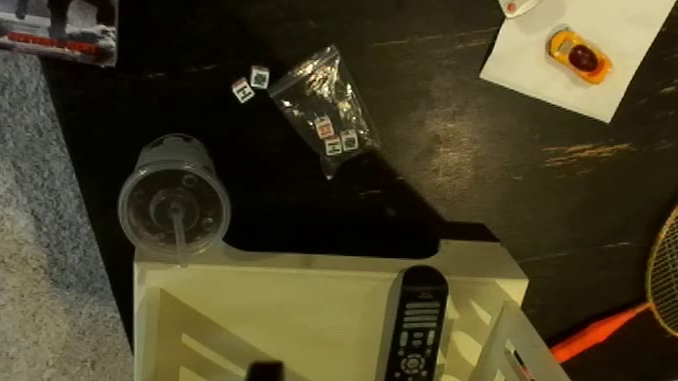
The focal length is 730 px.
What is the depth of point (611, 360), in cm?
102.1
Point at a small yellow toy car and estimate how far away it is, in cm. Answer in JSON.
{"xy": [574, 52], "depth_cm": 75.5}
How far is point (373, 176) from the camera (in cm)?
80.2
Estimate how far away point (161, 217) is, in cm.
65.2
